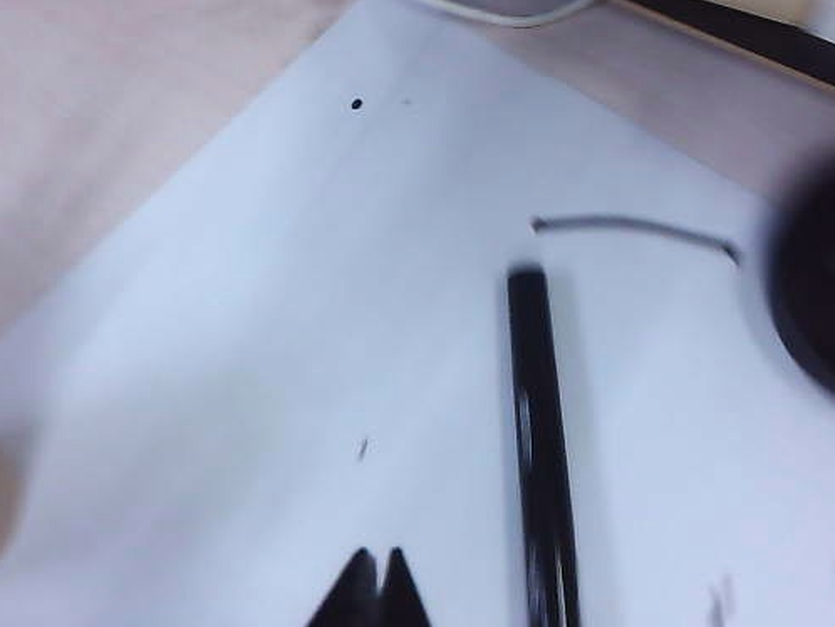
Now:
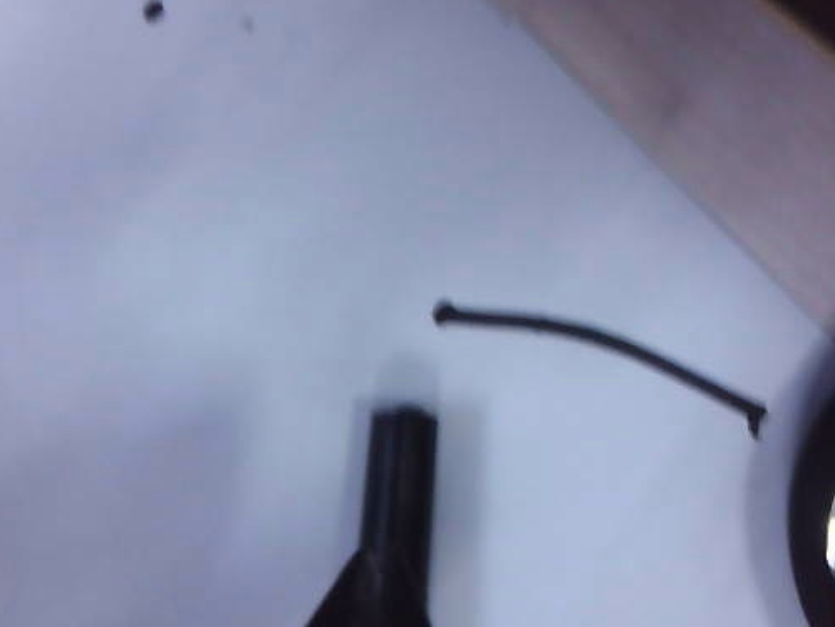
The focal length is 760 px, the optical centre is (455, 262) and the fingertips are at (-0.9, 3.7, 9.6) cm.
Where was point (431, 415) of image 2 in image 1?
[540, 272]
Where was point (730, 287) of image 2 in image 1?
[704, 187]
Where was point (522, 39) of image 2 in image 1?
[562, 88]
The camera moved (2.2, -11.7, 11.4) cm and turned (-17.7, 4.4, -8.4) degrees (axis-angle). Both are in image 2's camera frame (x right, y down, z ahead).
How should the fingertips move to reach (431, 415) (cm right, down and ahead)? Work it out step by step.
Same point in image 1: (540, 272)
Lens distortion: small
Without the rotation = (540, 272) rotated by (17.7, -4.4, 8.4) degrees = (499, 41)
Disparity in y = 41 - 415 = -374 px
Pixels from centre = 41 - 262 = -221 px
Depth = (focal length · move down - pixels from centre · move ahead) / disparity = (760 · (-11.7) - (-221) · 11.4) / (-374) = (-8892 - (-2519.4)) / (-374) = -6372.6 / (-374) = 17.0 cm
Right of the camera = (x - centre x) · depth / focal length = (431 - 455) · 17.0 / 760 = -0.5 cm
Down from the camera = (y - centre y) · depth / focal length = (415 - 262) · 17.0 / 760 = 3.4 cm
Offset = (right, down, depth) - fingertips = (-0.5, 3.4, 17.0) - (-0.9, 3.7, 9.6) = (0.4, -0.3, 7.4) cm
Between the fingers? no
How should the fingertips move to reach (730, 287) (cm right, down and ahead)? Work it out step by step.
Same point in image 1: (704, 187)
Lens distortion: small
Without the rotation = (704, 187) rotated by (17.7, -4.4, 8.4) degrees = (683, -24)
Disparity in y = -24 - 287 = -311 px
Pixels from centre = -24 - 262 = -286 px
Depth = (focal length · move down - pixels from centre · move ahead) / disparity = (760 · (-11.7) - (-286) · 11.4) / (-311) = (-8892 - (-3260.4)) / (-311) = -5631.6 / (-311) = 18.1 cm
Right of the camera = (x - centre x) · depth / focal length = (730 - 455) · 18.1 / 760 = 6.5 cm
Down from the camera = (y - centre y) · depth / focal length = (287 - 262) · 18.1 / 760 = 0.6 cm
Offset = (right, down, depth) - fingertips = (6.5, 0.6, 18.1) - (-0.9, 3.7, 9.6) = (7.4, -3.1, 8.5) cm
Between the fingers? no
